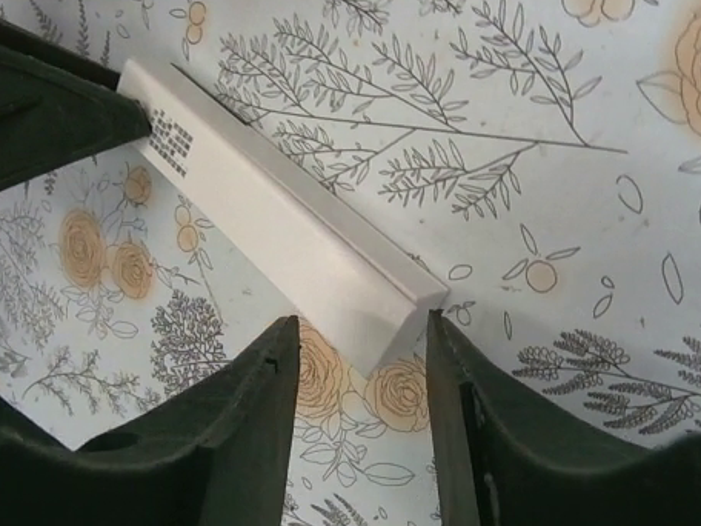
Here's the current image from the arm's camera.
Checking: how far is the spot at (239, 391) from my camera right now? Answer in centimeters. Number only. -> 9.7
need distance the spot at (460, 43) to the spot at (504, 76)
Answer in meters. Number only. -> 0.018
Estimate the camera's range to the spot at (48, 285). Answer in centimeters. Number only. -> 32.6
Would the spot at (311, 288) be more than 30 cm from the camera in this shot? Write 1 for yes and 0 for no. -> 0
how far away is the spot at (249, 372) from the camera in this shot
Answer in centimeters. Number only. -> 10.6
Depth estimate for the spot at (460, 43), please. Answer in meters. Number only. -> 0.180
